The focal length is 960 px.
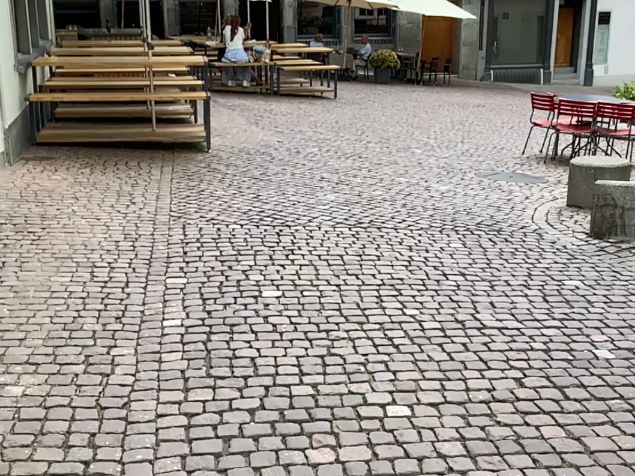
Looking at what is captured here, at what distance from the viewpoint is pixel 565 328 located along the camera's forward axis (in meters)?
4.65

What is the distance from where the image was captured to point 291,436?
11.1ft

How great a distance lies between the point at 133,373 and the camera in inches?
156

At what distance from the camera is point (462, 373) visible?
159 inches

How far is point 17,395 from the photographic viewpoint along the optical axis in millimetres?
3712

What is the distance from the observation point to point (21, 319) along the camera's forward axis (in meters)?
4.58

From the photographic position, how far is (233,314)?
4719 millimetres

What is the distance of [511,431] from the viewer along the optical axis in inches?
136

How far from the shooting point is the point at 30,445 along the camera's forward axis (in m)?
3.30
